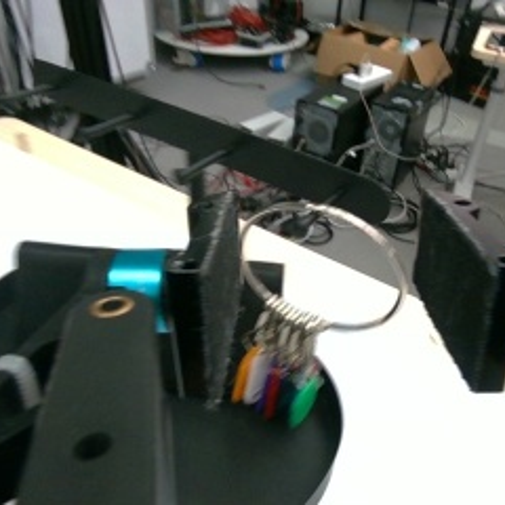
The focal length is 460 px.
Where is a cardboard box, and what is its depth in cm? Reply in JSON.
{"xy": [356, 43], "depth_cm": 233.7}
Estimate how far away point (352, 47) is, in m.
2.345
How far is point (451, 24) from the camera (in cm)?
281.2
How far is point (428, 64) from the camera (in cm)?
232.8
